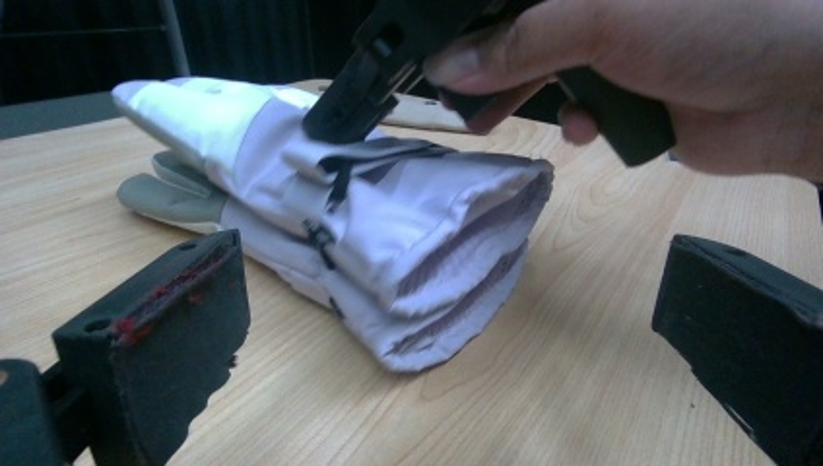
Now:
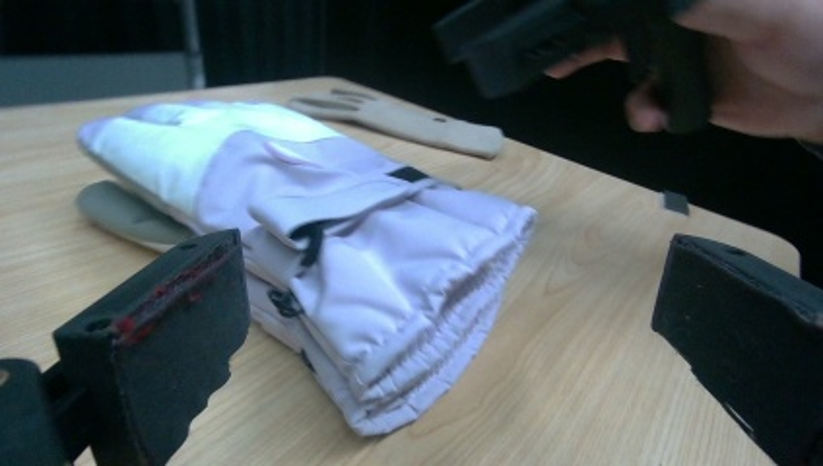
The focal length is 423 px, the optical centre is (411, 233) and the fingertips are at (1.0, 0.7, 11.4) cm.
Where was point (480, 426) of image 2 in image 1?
[499, 379]
